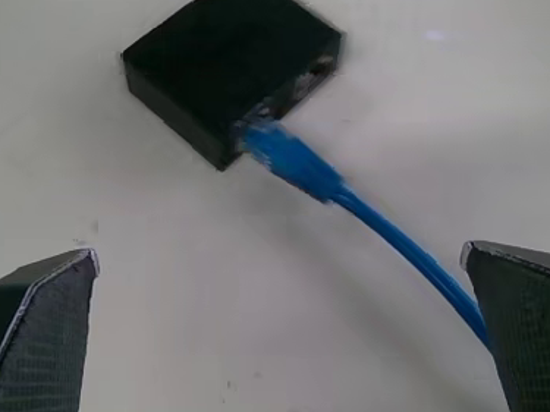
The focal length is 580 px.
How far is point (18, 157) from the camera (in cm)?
17.5
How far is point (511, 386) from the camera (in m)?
0.086
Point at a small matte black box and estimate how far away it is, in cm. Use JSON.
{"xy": [244, 52], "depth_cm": 17.7}
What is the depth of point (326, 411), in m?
0.142
